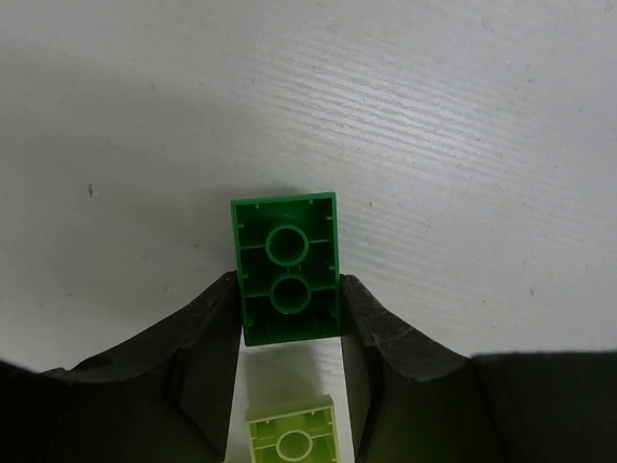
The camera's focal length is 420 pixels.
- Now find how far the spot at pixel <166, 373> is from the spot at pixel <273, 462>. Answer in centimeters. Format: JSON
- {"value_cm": 10.3}
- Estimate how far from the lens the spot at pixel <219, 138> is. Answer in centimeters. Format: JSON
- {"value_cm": 14.2}
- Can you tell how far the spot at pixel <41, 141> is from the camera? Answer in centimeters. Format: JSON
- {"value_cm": 13.4}
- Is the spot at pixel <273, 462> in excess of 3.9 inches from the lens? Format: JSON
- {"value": true}
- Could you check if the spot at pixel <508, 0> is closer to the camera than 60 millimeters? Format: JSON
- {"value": false}
